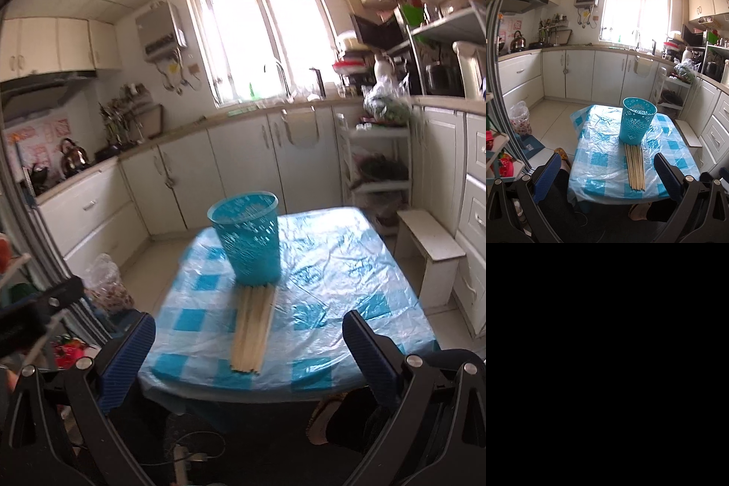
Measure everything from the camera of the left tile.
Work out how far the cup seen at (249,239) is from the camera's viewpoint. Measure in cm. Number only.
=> 39.3
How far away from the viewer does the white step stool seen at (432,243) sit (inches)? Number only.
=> 24.8
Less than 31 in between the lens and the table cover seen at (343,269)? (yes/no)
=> yes
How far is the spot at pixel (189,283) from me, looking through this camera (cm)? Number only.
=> 51.5
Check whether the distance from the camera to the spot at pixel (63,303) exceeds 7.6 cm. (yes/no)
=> yes
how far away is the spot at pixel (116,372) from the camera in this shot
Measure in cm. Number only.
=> 7.1
